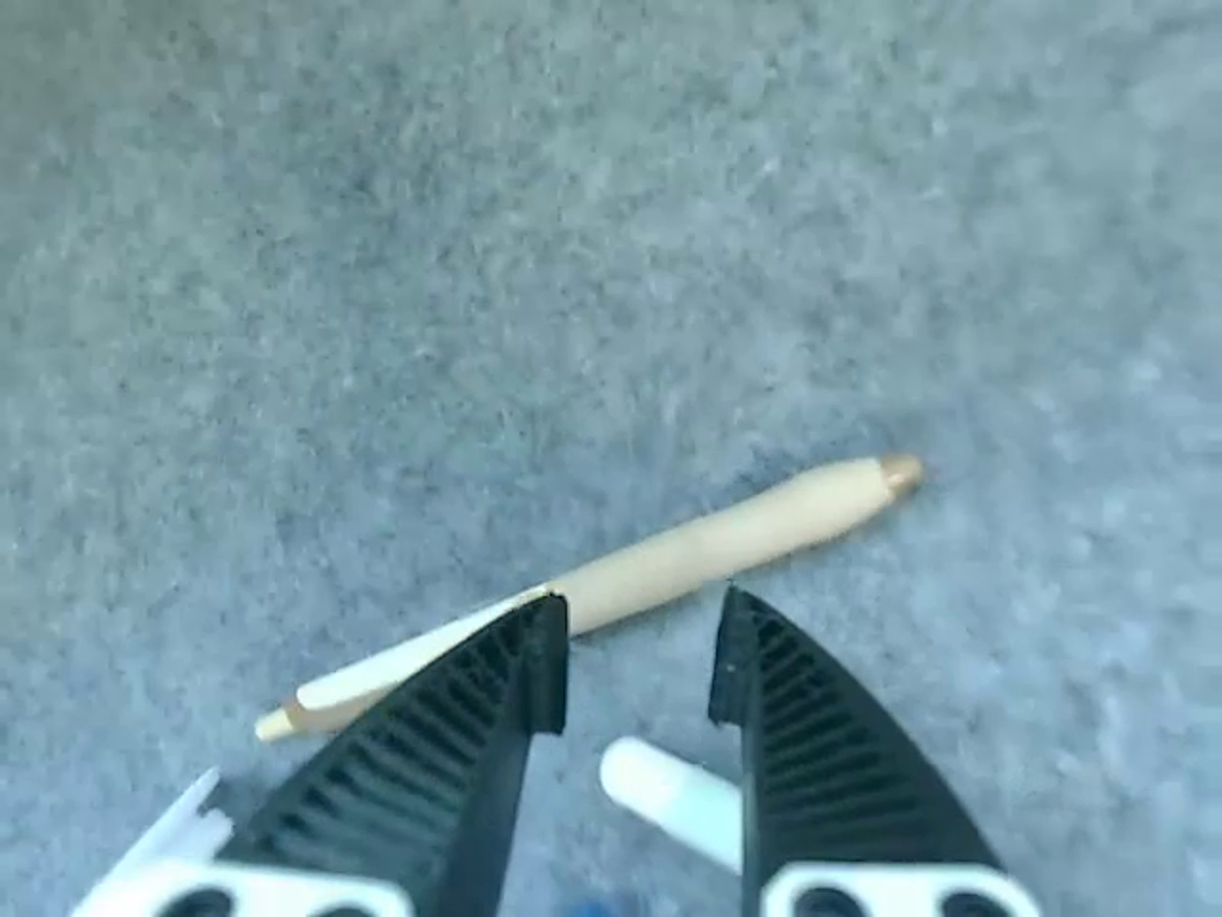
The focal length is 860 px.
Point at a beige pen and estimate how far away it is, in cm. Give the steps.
Location: (631, 575)
Endpoints: (576, 568), (599, 625)
Span in the image = sqrt((599 - 576)^2 + (625 - 568)^2) = 61 px
Physical span: about 1.1 cm
Distance = focal length * physical span / span in the image = 860 * 1.1 / 61 = 15.5 cm
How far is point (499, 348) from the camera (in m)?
0.17
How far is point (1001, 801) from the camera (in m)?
0.14
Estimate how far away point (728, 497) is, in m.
0.15
